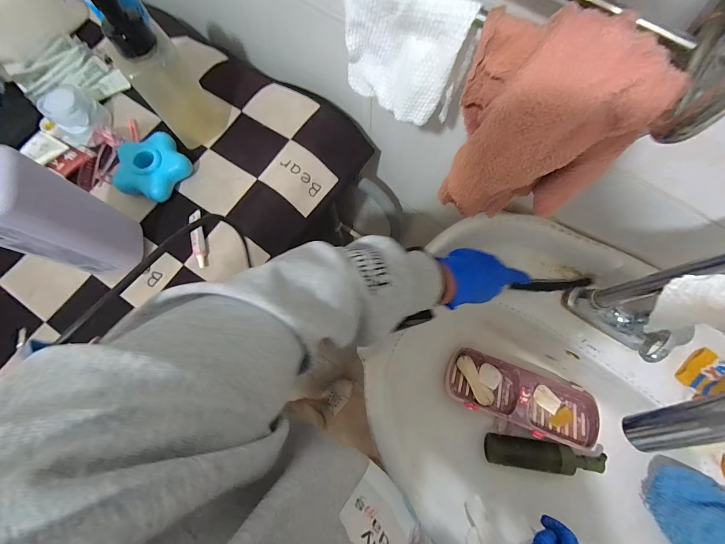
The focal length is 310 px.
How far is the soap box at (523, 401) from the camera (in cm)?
55.1
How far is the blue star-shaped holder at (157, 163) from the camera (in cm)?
45.5
